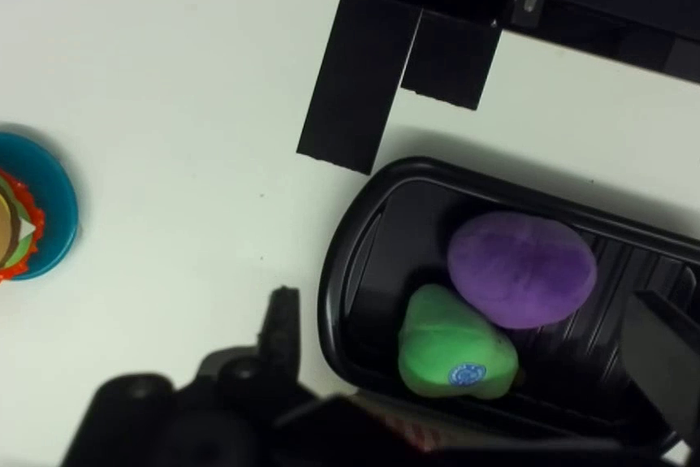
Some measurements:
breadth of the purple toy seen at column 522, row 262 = 8.1 centimeters
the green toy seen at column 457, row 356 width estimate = 6.6 centimeters
